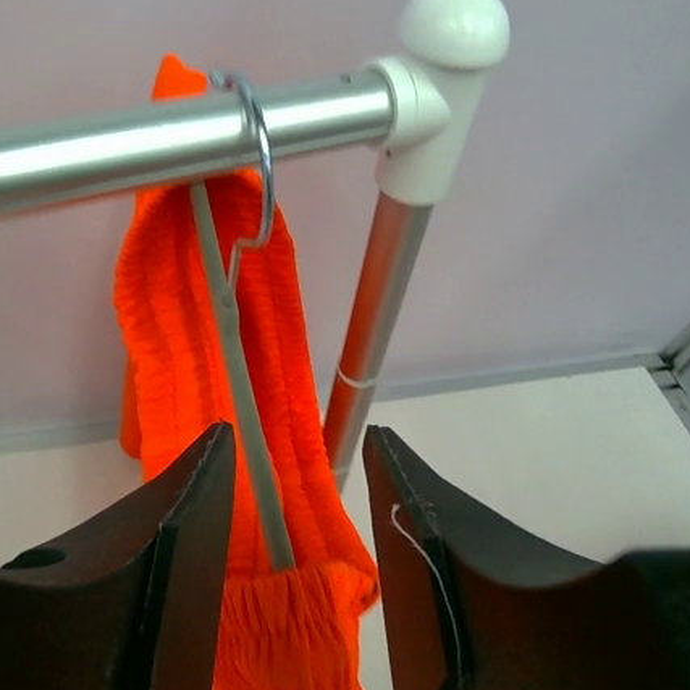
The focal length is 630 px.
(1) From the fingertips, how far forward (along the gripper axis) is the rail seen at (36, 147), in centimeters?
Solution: 4.4 centimeters from the fingertips.
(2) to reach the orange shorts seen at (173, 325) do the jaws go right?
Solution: no
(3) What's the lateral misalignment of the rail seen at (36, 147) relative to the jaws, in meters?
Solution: 0.060 meters left, more or less.
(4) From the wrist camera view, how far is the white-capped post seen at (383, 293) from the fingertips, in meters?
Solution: Looks like 0.116 meters.
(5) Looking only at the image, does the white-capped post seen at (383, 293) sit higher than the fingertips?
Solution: Yes.
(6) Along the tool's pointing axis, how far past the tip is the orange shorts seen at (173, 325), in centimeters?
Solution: Around 10.6 centimeters forward.
